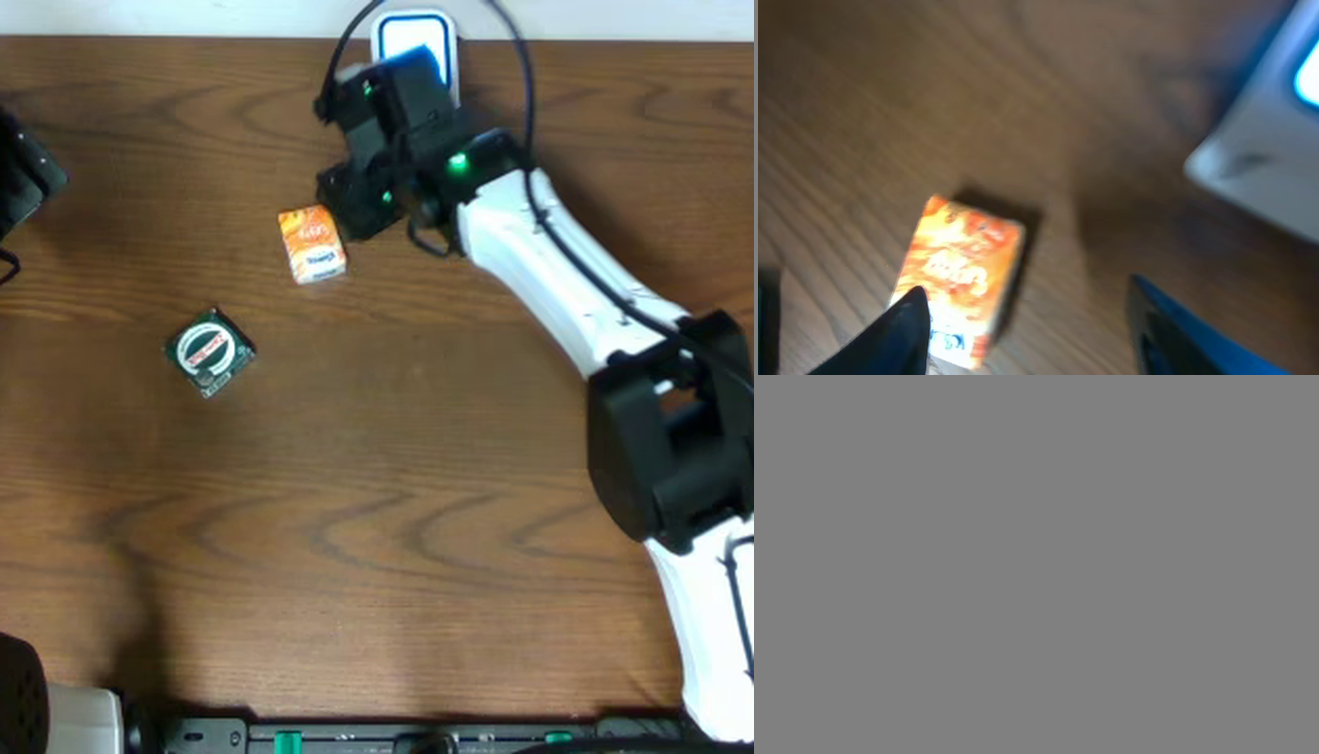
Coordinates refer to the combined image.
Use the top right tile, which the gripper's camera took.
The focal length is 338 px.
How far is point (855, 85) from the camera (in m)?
0.232
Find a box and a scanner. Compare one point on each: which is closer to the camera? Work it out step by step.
Box: at (961, 275), depth: about 16.3 cm
Scanner: at (1291, 156), depth: about 13.8 cm
Compare the depths: 13.8 < 16.3
Closer to the camera: scanner
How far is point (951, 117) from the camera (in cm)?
21.8
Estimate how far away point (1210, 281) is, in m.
0.178
